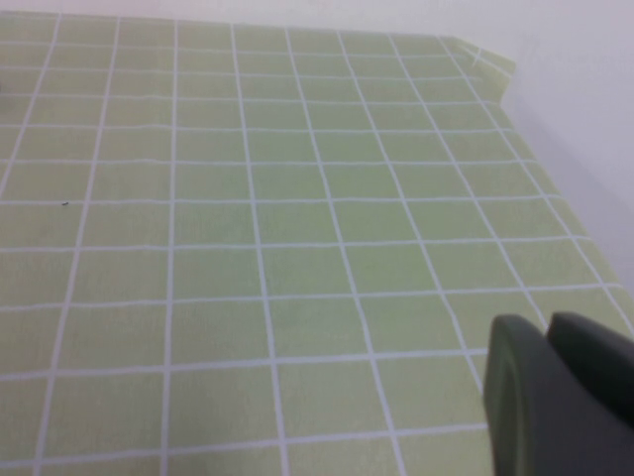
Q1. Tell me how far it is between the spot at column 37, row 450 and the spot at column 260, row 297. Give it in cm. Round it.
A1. Roughly 12 centimetres.

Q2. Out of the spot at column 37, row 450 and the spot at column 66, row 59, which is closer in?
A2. Pretty sure it's the spot at column 37, row 450.

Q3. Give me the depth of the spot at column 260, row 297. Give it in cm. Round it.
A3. The camera is 31 centimetres from the spot at column 260, row 297.

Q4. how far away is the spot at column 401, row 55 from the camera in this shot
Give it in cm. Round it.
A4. 54 centimetres from the camera.

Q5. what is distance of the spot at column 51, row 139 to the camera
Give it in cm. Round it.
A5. About 39 centimetres.

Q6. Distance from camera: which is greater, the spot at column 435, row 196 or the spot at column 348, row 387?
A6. The spot at column 435, row 196 is further away.

